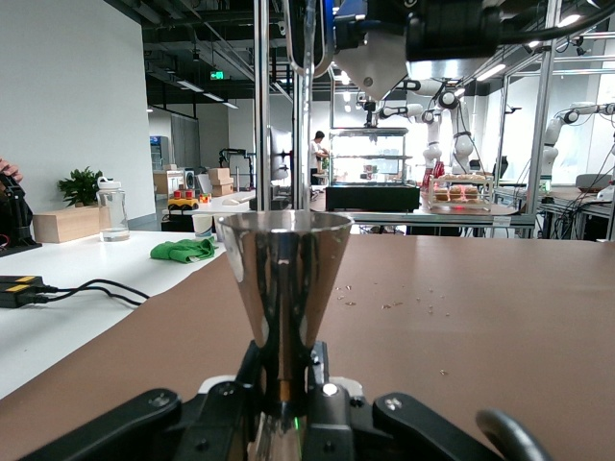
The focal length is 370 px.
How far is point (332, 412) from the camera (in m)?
0.109
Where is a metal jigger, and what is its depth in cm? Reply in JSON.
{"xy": [284, 254], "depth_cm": 11.4}
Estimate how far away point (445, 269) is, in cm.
87.5
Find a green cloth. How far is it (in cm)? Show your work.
Pixel: (186, 250)
Edge pixels: (150, 254), (215, 248)
Size in the image = sqrt((215 - 150)^2 + (254 - 248)^2) = 65 px
Real size ≈ 17.3 cm
Distance from the camera = focal length * real size / size in the image = 370 * 17.3 / 65 = 98.5 cm
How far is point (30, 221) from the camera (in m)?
1.154
